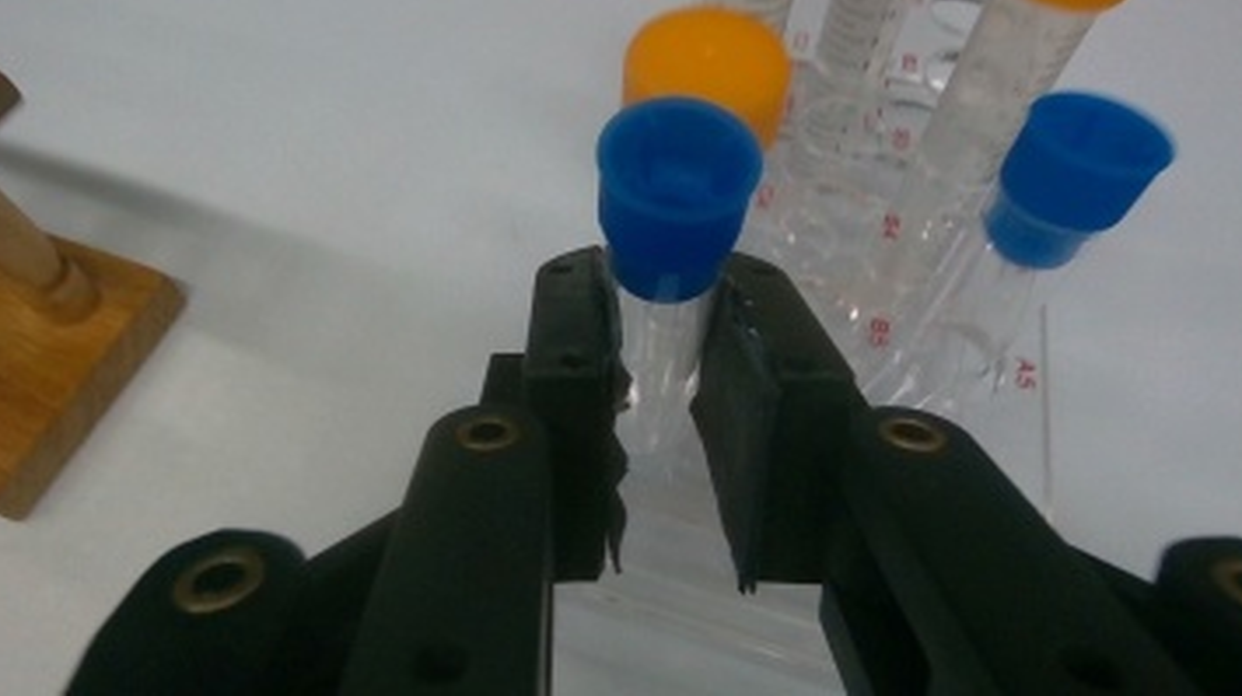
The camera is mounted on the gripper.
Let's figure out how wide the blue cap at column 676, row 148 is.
1.2 cm.
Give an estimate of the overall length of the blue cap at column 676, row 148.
1.9 cm.
